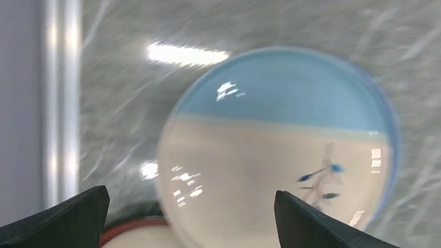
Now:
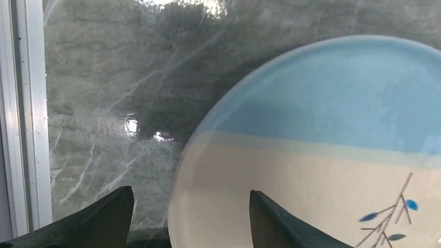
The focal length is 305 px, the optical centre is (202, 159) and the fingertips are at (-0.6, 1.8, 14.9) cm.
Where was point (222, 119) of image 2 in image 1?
[189, 105]
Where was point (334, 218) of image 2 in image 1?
[278, 178]
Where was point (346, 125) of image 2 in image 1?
[275, 107]
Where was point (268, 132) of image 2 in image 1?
[221, 112]
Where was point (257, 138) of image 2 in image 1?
[214, 117]
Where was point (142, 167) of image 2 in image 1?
[143, 150]
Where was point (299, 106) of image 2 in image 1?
[241, 95]
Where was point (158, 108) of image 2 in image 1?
[153, 107]
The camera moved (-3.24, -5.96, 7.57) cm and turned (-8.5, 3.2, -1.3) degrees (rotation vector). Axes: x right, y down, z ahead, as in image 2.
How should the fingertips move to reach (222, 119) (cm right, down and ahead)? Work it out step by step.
Same point in image 1: (189, 105)
Lens distortion: small
Without the rotation = (189, 105) rotated by (8.5, -3.2, 1.3) degrees = (173, 56)
Parallax in y = 56 - 119 = -63 px
Pixels from centre = 56 - 159 = -103 px
Depth = (focal length * move down - pixels from centre * move ahead) / parallax = (305 * (-5.96) - (-103) * 7.57) / (-63) = (-1817.8 - (-779.71)) / (-63) = -1038.09 / (-63) = 16.5 cm
Right of the camera = (x - centre x) * depth / focal length = (222 - 202) * 16.5 / 305 = 1.1 cm
Down from the camera = (y - centre y) * depth / focal length = (119 - 159) * 16.5 / 305 = -2.2 cm
From the fingertips = (right, down, depth) - fingertips = (1.1, -2.2, 16.5) - (-0.6, 1.8, 14.9) = (1.7, -4.0, 1.6) cm
Is that point where the fingertips would close? no
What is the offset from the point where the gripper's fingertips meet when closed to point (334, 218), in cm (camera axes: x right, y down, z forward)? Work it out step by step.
Same point in image 1: (278, 178)
Lens distortion: small
Without the rotation = (278, 178) rotated by (8.5, -3.2, 1.3) degrees = (260, 134)
Parallax in y = 134 - 218 = -84 px
Pixels from centre = 134 - 159 = -25 px
Depth = (focal length * move down - pixels from centre * move ahead) / parallax = (305 * (-5.96) - (-25) * 7.57) / (-84) = (-1817.8 - (-189.25)) / (-84) = -1628.55 / (-84) = 19.4 cm
Right of the camera = (x - centre x) * depth / focal length = (334 - 202) * 19.4 / 305 = 8.4 cm
Down from the camera = (y - centre y) * depth / focal length = (218 - 159) * 19.4 / 305 = 3.8 cm
From the fingertips = (right, down, depth) - fingertips = (8.4, 3.8, 19.4) - (-0.6, 1.8, 14.9) = (9.0, 2.0, 4.5) cm
Is that point where the fingertips would close? no
